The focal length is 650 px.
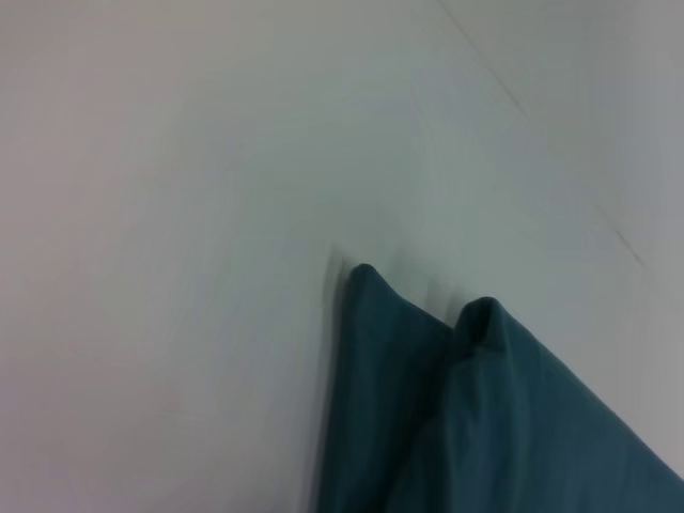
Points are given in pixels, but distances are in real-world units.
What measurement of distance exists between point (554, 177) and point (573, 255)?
49 millimetres

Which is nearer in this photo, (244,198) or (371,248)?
(244,198)

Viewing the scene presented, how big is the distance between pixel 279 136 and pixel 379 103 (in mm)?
70

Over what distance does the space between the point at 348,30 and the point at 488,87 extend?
12.0cm

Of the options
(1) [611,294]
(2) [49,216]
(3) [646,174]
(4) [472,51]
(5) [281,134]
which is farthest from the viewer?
(3) [646,174]

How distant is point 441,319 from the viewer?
27.3cm

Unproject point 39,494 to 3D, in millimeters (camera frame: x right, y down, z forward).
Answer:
(-64, 50, 142)

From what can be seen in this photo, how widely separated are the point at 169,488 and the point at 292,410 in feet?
0.154

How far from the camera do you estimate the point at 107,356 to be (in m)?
0.161

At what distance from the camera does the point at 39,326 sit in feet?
0.494

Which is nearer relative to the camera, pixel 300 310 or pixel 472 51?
pixel 300 310

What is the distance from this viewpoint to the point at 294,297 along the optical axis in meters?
0.213

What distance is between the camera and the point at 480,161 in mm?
334

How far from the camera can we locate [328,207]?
237mm

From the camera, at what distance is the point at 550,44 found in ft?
1.494

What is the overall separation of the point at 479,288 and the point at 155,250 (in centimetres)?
17.1

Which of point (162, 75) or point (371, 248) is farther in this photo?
point (371, 248)

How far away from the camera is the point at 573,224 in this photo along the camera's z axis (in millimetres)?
406

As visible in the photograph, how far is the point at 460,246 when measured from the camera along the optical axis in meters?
0.299

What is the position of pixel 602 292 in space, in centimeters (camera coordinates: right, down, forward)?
(16.8, 2.0, 41.3)

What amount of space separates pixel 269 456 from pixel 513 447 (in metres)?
0.093

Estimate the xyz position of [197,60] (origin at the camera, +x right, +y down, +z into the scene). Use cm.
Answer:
(-4.3, -6.3, 20.7)

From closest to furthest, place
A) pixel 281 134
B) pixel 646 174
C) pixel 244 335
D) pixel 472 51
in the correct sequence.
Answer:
1. pixel 244 335
2. pixel 281 134
3. pixel 472 51
4. pixel 646 174
